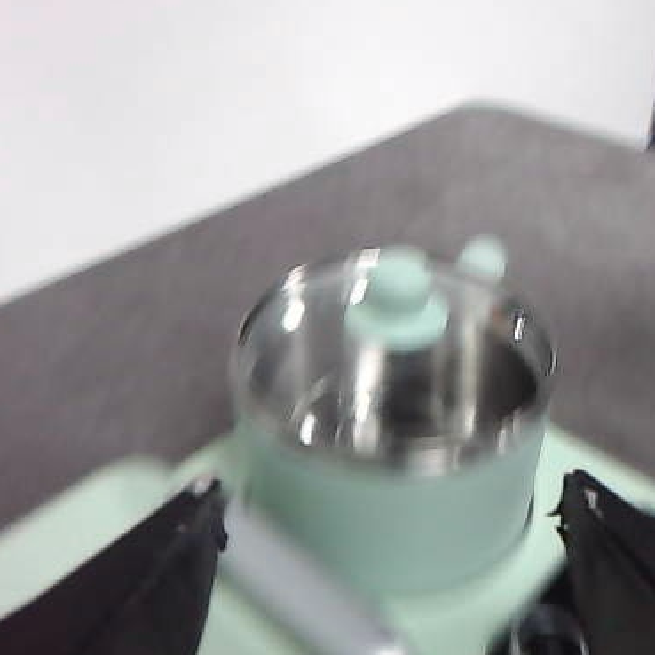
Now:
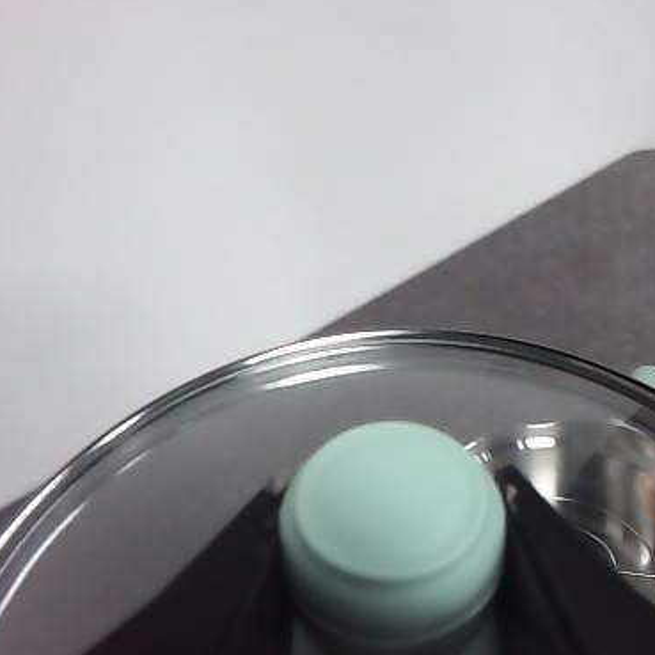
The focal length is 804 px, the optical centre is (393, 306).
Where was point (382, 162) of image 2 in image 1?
[192, 64]
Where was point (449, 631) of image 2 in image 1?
moved
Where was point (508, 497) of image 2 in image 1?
on the gripper
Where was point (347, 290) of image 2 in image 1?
[151, 210]
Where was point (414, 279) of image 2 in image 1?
[230, 208]
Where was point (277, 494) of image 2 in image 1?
on the gripper
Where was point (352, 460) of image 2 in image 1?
moved
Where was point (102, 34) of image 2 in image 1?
out of view
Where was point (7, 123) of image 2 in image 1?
out of view
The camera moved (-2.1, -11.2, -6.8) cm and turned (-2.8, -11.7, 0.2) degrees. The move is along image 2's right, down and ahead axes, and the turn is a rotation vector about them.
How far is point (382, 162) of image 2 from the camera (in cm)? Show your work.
In image 1: (192, 64)
Lens distortion: small
Corrected for the turn = (192, 64) rotated by (2.8, 11.7, -0.2) degrees = (358, 29)
Disparity in y = 29 - 162 = -133 px
Pixels from centre = 29 - 306 = -277 px
Depth = (focal length * move down - pixels from centre * move ahead) / disparity = (804 * (-11.2) - (-277) * (-6.8)) / (-133) = (-9004.8 - 1883.6) / (-133) = -10888.4 / (-133) = 81.9 cm
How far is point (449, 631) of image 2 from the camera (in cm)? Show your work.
In image 1: it moved, so can't triangulate
Estimated depth ≈ 9.8 cm
